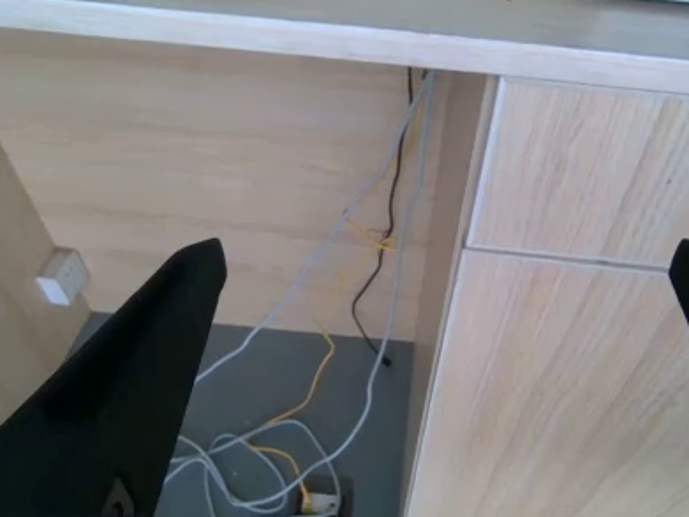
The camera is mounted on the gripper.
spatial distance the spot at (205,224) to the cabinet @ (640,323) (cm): 88.2
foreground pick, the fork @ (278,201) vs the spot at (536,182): No fork in this image.
